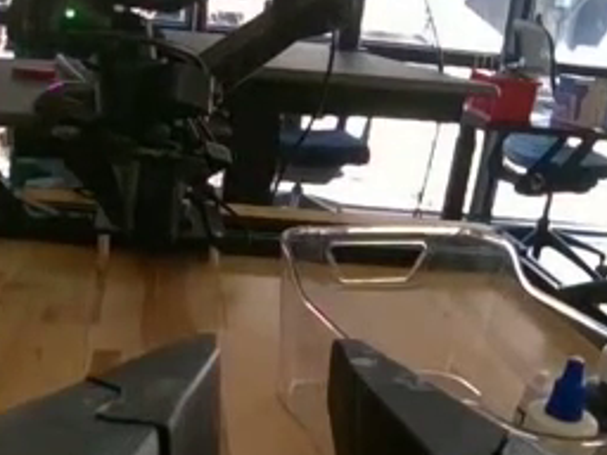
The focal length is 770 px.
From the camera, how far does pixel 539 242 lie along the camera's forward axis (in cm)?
343.7

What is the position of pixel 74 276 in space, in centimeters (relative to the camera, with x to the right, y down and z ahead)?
(-19.9, 4.2, 64.7)

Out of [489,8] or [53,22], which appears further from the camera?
[489,8]

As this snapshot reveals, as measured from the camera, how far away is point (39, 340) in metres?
0.528

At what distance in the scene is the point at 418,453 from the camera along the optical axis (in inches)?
2.89

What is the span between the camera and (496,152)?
320.7 cm

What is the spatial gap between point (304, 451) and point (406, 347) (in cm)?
18.3

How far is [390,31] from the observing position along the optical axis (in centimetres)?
357.3

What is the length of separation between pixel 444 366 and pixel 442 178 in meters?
2.683

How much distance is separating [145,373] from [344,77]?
105.8 centimetres

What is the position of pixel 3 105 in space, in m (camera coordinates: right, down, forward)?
(-0.408, -0.166, 1.001)

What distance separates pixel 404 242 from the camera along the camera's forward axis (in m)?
0.790

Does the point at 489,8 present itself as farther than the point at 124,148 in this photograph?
Yes

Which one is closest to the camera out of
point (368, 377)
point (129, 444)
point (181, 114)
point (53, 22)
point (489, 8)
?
point (129, 444)

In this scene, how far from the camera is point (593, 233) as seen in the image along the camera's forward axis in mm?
3692

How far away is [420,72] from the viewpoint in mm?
1288

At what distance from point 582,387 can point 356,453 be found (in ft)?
0.851

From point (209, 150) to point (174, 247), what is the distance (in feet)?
0.360

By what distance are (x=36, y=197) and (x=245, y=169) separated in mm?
363

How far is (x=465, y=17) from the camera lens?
142.43 inches

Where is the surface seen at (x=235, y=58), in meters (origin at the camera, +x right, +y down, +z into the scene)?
(-0.070, -0.171, 0.772)

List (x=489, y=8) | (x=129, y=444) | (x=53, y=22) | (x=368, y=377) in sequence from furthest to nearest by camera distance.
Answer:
1. (x=489, y=8)
2. (x=53, y=22)
3. (x=368, y=377)
4. (x=129, y=444)

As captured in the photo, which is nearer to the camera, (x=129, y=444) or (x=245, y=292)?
(x=129, y=444)
